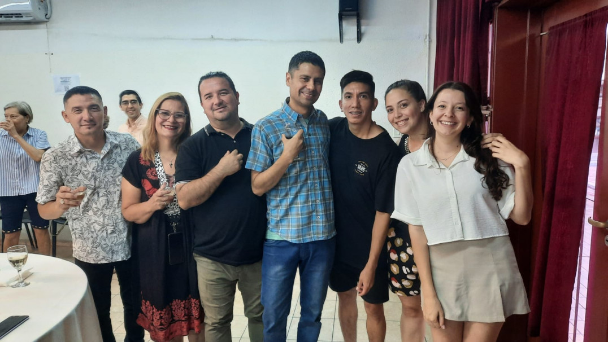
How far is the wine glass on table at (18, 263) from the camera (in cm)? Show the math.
Opposite edges: (16, 245), (21, 287)
Actual size ≈ 16.5 cm
Size in the image = √((21 − 16)² + (287 − 245)²) = 42 px
Focal length ≈ 380 px
Depth = focal length × actual size / size in the image = 380 × 16.5 / 42 = 149.3 cm
